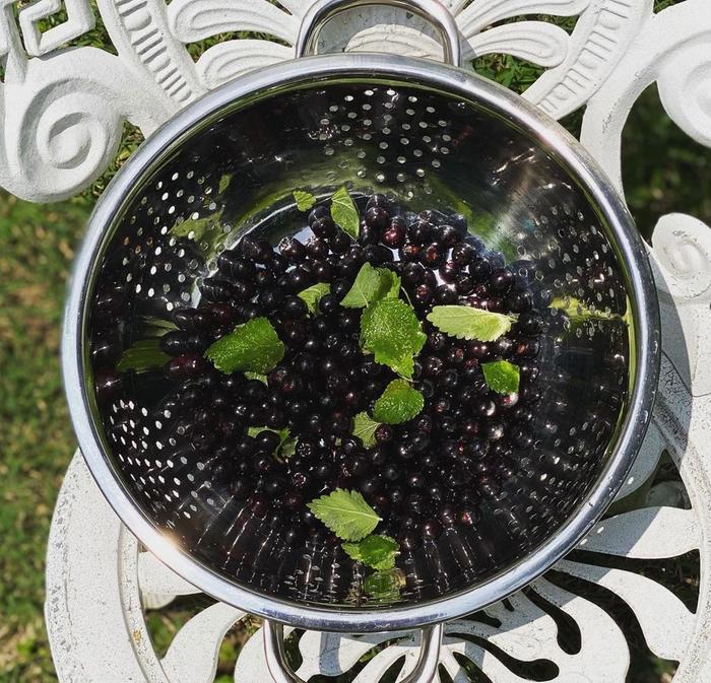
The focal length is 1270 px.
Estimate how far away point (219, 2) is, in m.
0.564
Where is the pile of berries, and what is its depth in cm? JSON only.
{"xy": [351, 381], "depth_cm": 56.7}
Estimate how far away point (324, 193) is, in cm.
60.4
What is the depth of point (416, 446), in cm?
55.6
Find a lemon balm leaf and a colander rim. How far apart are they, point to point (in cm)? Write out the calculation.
Lemon balm leaf: at (469, 323), depth ≈ 56.6 cm
Colander rim: at (448, 85), depth ≈ 51.4 cm
Gap across the image ≈ 9.6 cm
Depth gap = 56.6 - 51.4 = 5.2 cm
Distance = √(gap across the image² + depth gap²) = √(9.6² + 5.2²) = 10.9 cm
